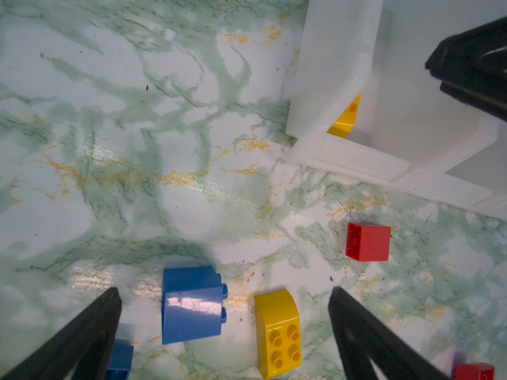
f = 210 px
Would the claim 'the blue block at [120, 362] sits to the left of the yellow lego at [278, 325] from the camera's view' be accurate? Yes
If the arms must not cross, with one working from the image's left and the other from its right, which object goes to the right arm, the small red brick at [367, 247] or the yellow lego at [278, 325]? The small red brick
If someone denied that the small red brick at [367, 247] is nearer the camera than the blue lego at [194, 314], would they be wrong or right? Right
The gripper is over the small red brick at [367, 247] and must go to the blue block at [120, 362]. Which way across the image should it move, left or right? Left
